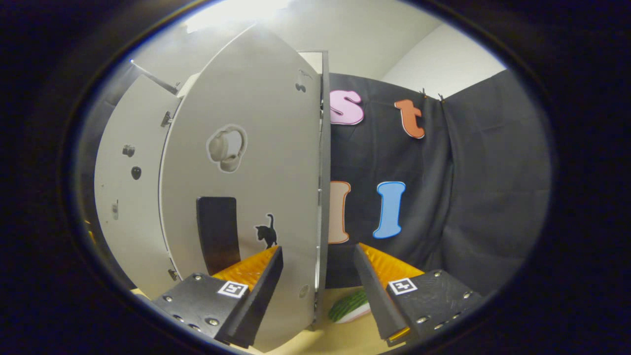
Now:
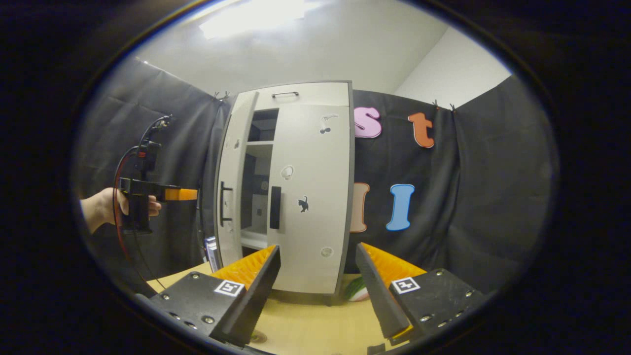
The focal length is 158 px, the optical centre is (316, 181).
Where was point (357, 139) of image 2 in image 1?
[333, 126]
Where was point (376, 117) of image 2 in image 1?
[357, 102]
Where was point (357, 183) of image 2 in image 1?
[335, 182]
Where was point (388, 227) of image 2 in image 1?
[376, 235]
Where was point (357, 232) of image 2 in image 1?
[337, 243]
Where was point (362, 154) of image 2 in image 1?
[341, 145]
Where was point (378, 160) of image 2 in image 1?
[361, 153]
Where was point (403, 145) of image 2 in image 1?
[390, 135]
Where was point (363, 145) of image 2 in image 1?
[341, 134]
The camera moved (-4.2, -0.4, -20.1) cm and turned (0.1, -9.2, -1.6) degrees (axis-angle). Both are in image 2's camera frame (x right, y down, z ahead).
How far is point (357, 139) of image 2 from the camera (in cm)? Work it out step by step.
In image 1: (333, 126)
Lens distortion: too large to triangulate
Depth ≈ 86.6 cm
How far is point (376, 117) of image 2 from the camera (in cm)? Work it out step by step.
In image 1: (357, 102)
Lens distortion: too large to triangulate
Depth ≈ 86.0 cm
